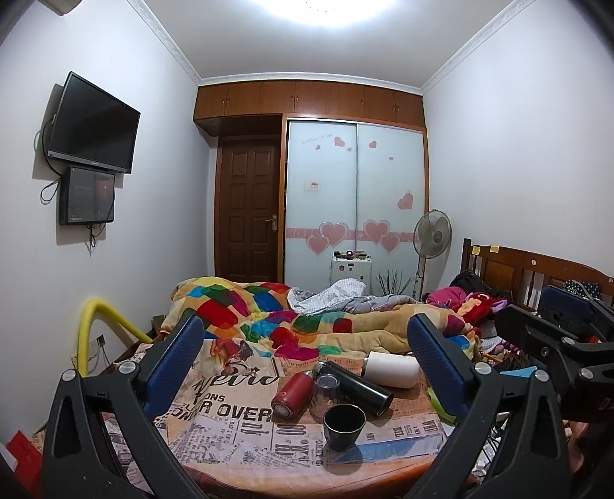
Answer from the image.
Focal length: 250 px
Judging by eye, the surface at (254, 183) is 2.93 meters from the camera.
In this image, the depth of the surface at (278, 120) is roughly 2.36 meters.
Measured in 3D, the distance from the surface at (254, 183) to the surface at (233, 67) is 1.46 meters.
The distance from the camera to the surface at (183, 296) is 1.05 meters.
Between the surface at (233, 67) and the surface at (221, 126), the more distant from the lens is the surface at (221, 126).
From the surface at (221, 126) to the surface at (166, 221) it is 1.34 meters.
